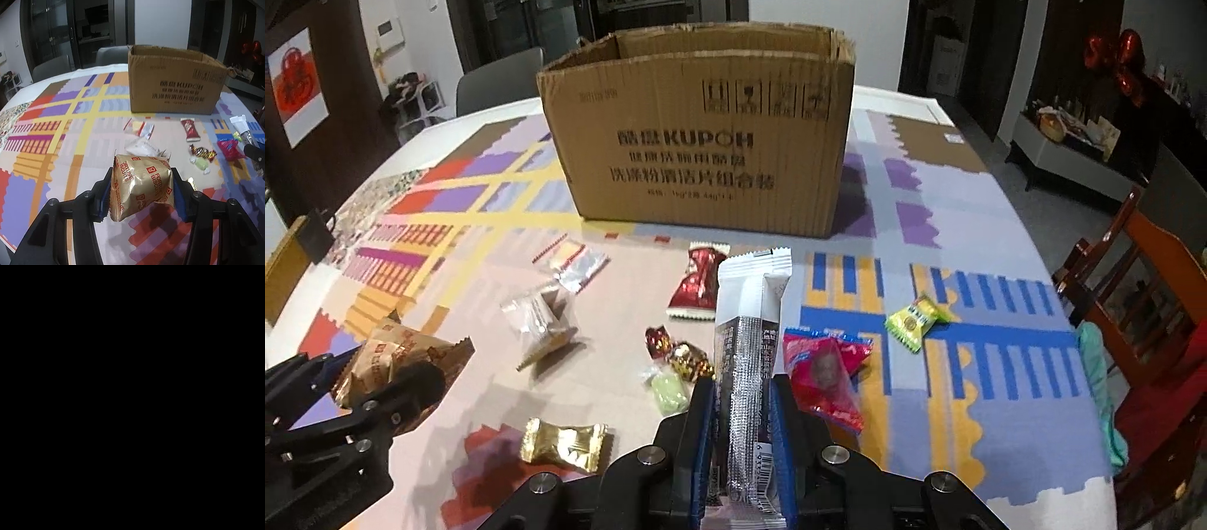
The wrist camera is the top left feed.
the gold biscuit packet at pixel [142, 181] camera depth: 0.082 m
the patterned tablecloth at pixel [42, 126] range from camera: 0.319 m
lens-to-pixel [142, 225] distance: 0.151 m
distance from camera to pixel [228, 203]: 0.052 m
